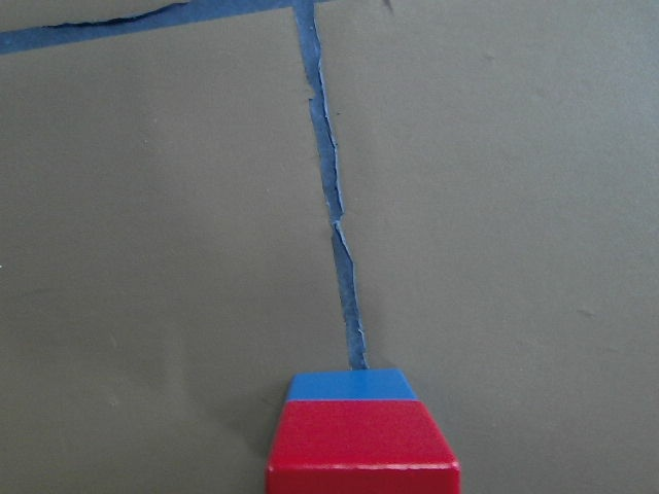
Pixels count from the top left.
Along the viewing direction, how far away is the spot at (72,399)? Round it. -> 22 cm or so.
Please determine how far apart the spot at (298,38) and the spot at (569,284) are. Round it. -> The distance is about 17 cm.
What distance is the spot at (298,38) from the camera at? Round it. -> It's roughly 22 cm from the lens.
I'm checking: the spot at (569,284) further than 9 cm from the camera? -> yes
